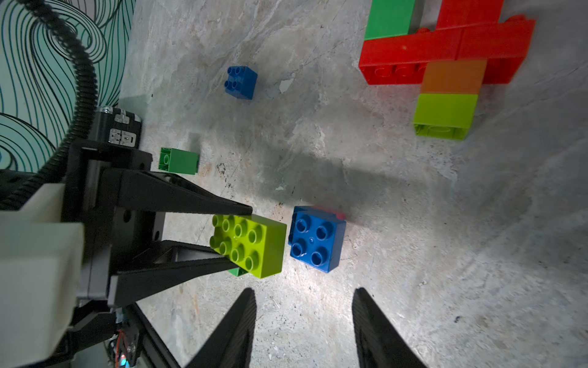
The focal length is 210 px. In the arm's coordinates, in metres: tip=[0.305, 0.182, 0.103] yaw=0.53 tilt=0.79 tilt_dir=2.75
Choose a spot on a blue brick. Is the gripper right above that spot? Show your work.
Blue brick: at (317, 239)
Spot straight below the gripper: (360, 259)
Error right in the image: about -0.017 m
Error up in the image: about 0.019 m
Image right, in the arm's axes = (cos(yaw), sin(yaw)) = (cos(0.53), sin(0.53)) = (0.863, 0.506)
Image up, in the arm's axes = (-sin(yaw), cos(yaw)) = (-0.506, 0.863)
Move = error right * image right + error up * image up = -0.017 * (0.863, 0.506) + 0.019 * (-0.506, 0.863) = (-0.024, 0.008) m
Target = tip + move = (0.305, 0.182) + (-0.024, 0.008) = (0.281, 0.190) m
Length of the move = sqrt((-0.024)^2 + 0.008^2) = 0.025 m
Lined up (within 0.02 m)? 0.025 >= 0.02, so no
